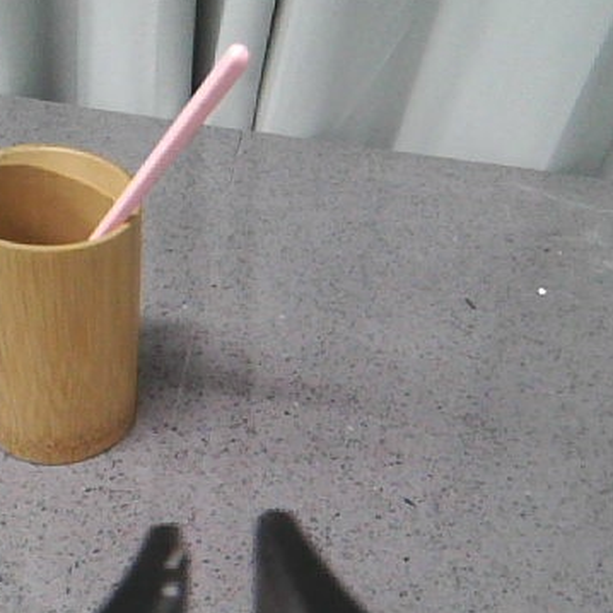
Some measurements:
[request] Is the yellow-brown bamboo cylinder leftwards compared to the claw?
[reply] Yes.
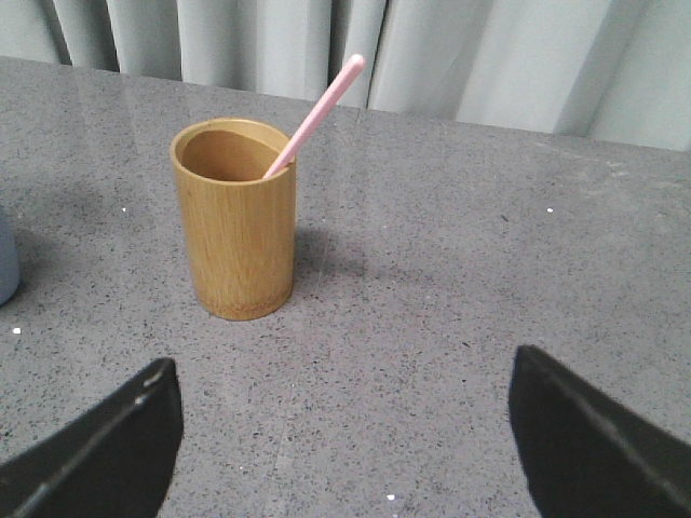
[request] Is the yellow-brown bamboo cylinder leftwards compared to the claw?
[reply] Yes.
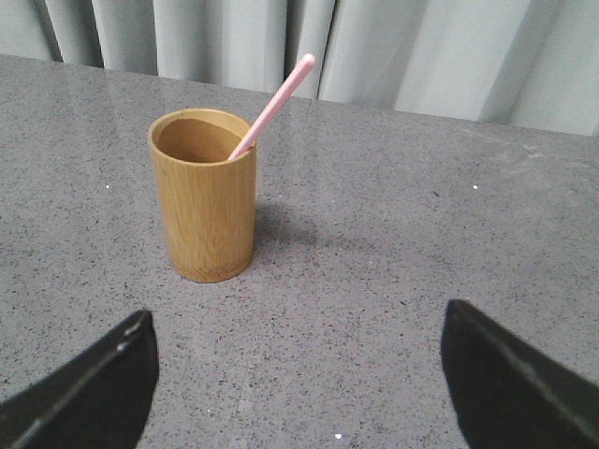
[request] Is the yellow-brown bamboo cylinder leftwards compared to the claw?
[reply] Yes.
